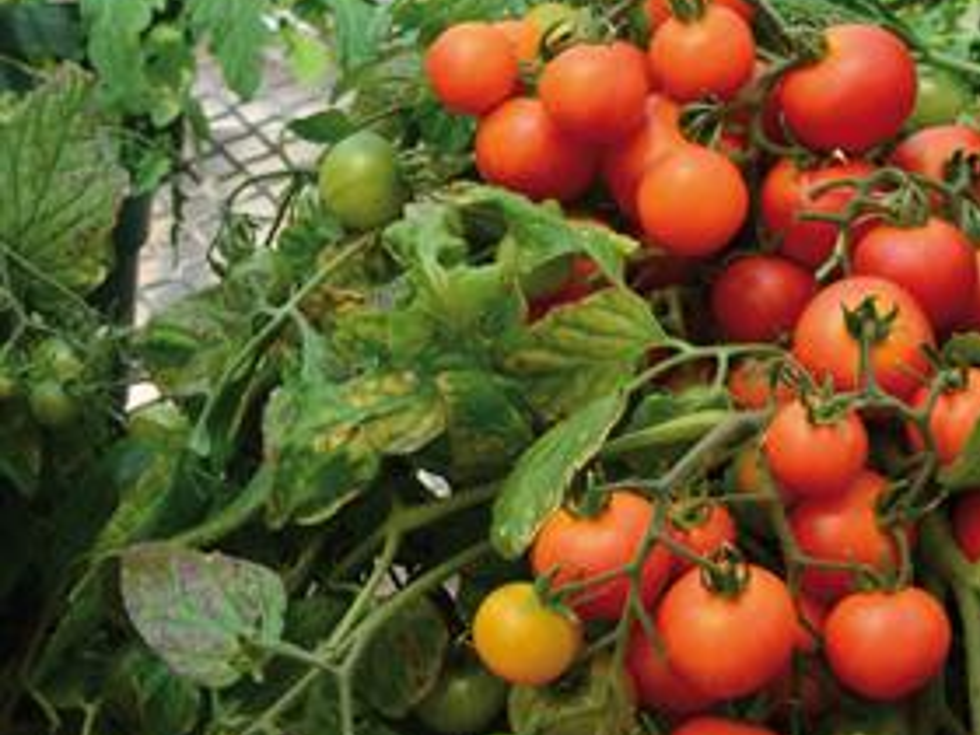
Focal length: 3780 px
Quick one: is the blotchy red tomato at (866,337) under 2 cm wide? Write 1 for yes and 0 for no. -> 0
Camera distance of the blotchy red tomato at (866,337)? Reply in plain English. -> That's 89.1 cm.
